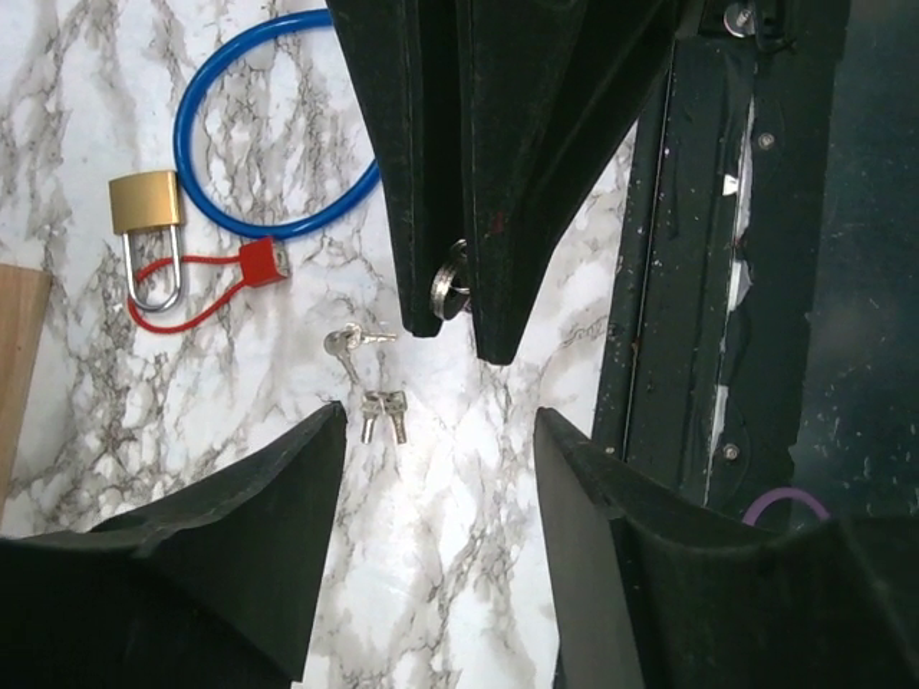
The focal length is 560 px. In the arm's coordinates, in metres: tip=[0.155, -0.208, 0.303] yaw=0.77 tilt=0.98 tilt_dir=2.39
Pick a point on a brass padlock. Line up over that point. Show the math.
Brass padlock: at (145, 205)
Where the gripper would land: (483, 413)
Error right in the image ~ -0.271 m
Error up in the image ~ 0.167 m
Image right, in the arm's axes = (cos(yaw), sin(yaw)) = (cos(0.77), sin(0.77)) = (0.718, 0.696)
Image up, in the arm's axes = (-sin(yaw), cos(yaw)) = (-0.696, 0.718)
Move = error right * image right + error up * image up = -0.271 * (0.718, 0.696) + 0.167 * (-0.696, 0.718) = (-0.311, -0.069) m
Goal = tip + move = (0.155, -0.208) + (-0.311, -0.069) = (-0.156, -0.277) m
Distance to move = sqrt((-0.311)**2 + (-0.069)**2) = 0.319 m
Lined up already (within 0.02 m)? 0.319 >= 0.02, so no
